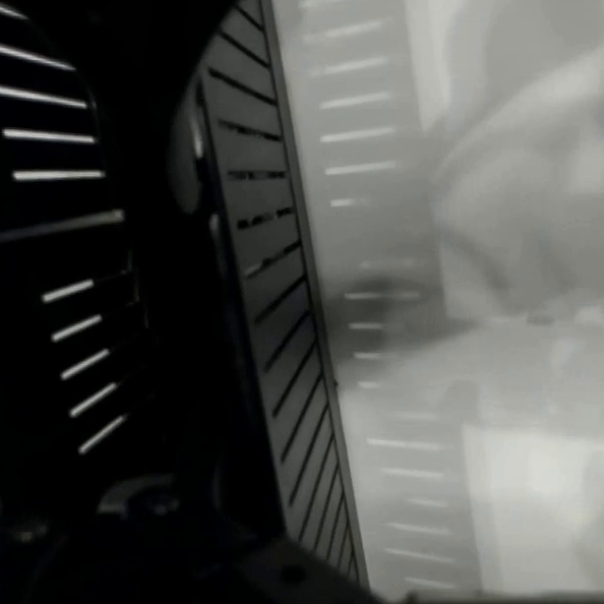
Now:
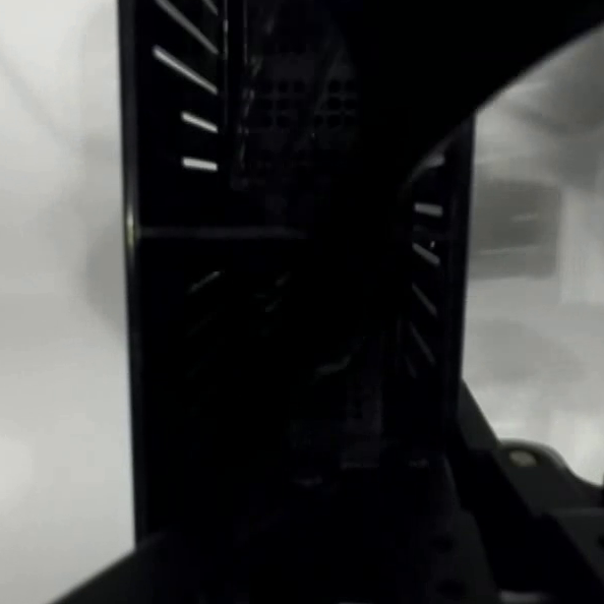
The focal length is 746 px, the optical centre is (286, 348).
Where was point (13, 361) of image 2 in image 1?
out of view
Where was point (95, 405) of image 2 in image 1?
hidden
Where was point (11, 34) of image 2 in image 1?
out of view
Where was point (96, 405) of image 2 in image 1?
hidden
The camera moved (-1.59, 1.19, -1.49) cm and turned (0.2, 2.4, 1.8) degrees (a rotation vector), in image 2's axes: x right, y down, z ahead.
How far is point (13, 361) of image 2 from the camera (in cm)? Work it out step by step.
Same point in image 1: out of view, so can't triangulate
Depth by eye ≈ 29.4 cm
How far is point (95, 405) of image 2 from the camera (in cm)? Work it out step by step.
Same point in image 1: hidden, so can't triangulate
Depth by eye ≈ 29.2 cm
